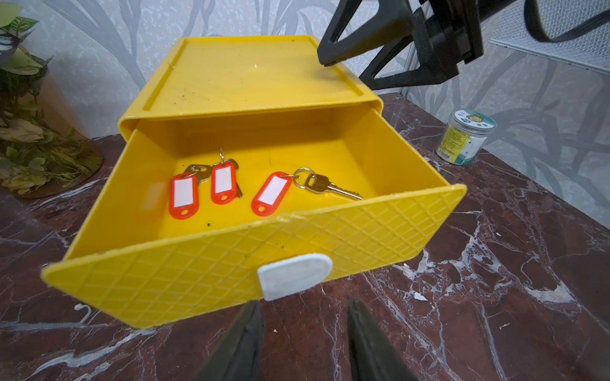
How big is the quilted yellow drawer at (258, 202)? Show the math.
Real size ≈ 22.5 cm
Endpoints: (171, 322), (353, 74)
Size in pixels = sqrt((353 - 171)^2 + (322 - 74)^2) = 308 px
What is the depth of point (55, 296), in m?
0.28
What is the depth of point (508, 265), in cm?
32.5
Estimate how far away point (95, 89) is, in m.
0.49
